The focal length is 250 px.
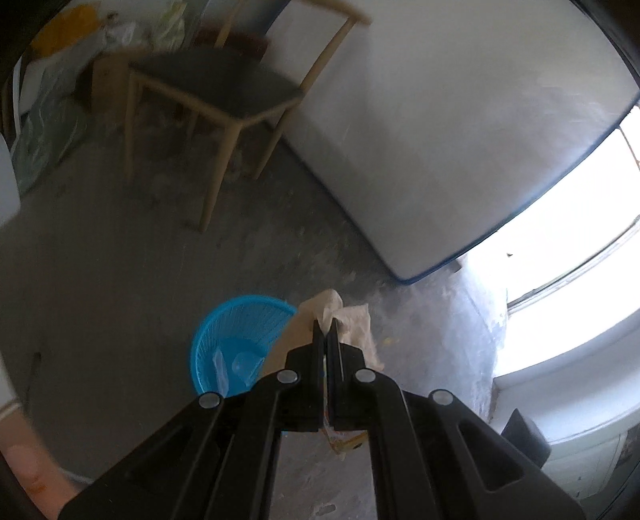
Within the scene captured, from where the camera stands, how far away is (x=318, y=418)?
0.07m

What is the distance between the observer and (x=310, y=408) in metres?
0.07

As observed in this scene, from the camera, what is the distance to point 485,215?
715mm

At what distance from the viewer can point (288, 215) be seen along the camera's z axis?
87.5 centimetres

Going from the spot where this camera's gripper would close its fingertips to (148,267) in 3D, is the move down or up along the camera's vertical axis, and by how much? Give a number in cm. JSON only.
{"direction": "up", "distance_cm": 4.1}

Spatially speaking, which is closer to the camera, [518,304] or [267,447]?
[267,447]

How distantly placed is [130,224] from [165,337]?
0.34 m

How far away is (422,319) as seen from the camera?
1.02m

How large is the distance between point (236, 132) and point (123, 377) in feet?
1.90

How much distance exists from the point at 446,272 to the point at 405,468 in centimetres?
150.8

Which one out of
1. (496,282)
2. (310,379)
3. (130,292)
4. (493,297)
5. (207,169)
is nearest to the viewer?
(310,379)

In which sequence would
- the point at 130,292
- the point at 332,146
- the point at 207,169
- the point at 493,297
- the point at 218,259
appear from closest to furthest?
the point at 130,292, the point at 218,259, the point at 207,169, the point at 332,146, the point at 493,297

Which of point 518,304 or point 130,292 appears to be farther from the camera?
point 518,304

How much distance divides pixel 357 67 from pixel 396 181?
0.50 meters

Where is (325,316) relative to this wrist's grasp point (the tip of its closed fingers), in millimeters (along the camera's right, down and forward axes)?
(3, -12, -11)

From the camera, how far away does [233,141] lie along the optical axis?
0.41 metres

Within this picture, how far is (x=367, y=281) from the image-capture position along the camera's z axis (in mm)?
938

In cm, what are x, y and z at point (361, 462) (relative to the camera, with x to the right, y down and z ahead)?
(12.4, 58.8, 57.8)

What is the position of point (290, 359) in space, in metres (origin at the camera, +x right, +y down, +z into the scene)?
(-0.012, 0.035, 0.092)

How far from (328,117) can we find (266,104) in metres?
0.55

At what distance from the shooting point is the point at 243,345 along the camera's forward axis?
554 mm

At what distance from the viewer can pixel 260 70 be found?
1.625 feet

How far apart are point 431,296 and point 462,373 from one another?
444mm

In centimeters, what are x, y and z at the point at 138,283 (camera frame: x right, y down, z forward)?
(-46.0, 3.3, 49.8)

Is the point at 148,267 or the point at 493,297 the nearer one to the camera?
the point at 148,267

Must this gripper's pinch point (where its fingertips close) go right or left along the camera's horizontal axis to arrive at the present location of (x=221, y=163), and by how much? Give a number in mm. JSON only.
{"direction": "left", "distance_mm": 205}

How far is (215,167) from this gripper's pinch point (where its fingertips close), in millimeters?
471
